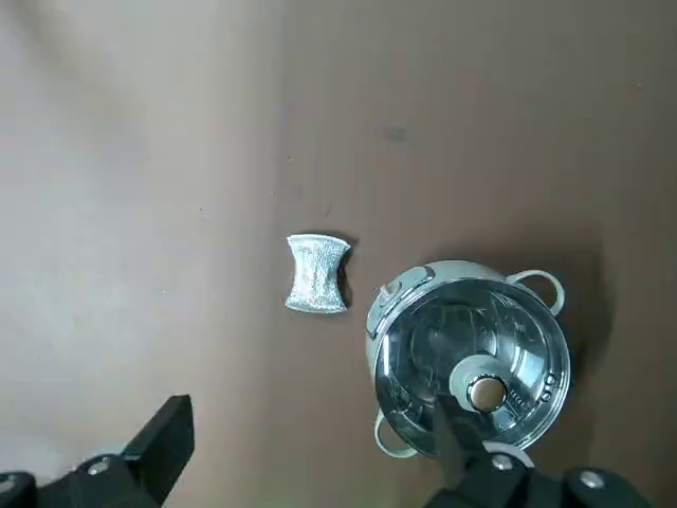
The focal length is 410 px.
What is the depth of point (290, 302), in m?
0.635
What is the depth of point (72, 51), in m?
0.601
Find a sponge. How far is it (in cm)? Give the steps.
Position in the image: (317, 275)
Opposite edges: (316, 312), (319, 234)
Apparent size = sqrt((319 - 316)^2 + (312 - 234)^2) = 78 px
True size: about 12.1 cm
Distance from the camera = focal length * true size / apparent size = 410 * 12.1 / 78 = 63.6 cm
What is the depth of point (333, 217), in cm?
62.0
